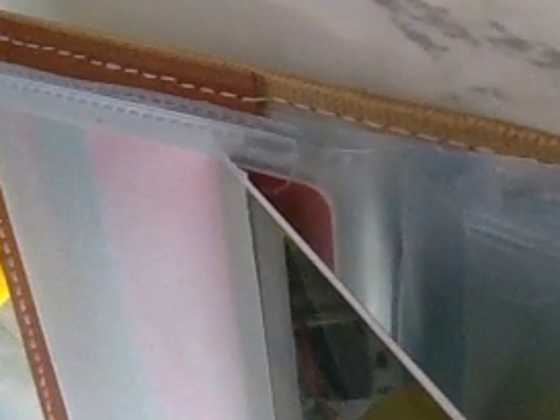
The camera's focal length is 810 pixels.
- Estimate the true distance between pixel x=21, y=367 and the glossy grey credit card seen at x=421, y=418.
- ~17.0 cm
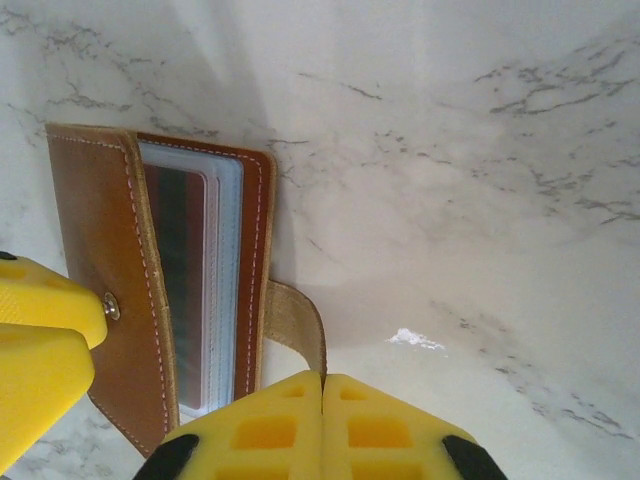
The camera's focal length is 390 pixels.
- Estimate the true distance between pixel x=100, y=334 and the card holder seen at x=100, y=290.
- ~1.3 cm
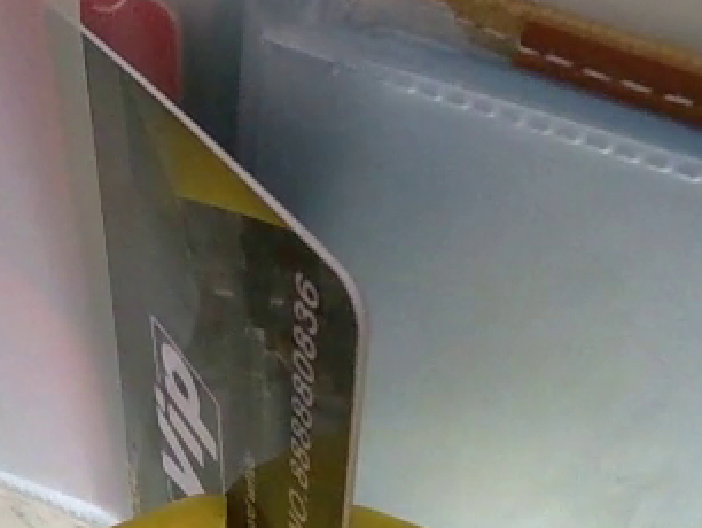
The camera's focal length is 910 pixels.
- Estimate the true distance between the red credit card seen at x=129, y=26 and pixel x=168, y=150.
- ~1.4 cm
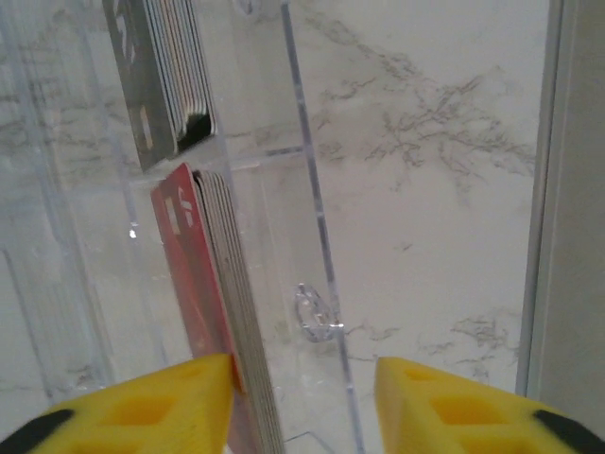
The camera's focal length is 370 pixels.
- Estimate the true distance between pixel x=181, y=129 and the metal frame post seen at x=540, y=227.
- ~27.7 cm
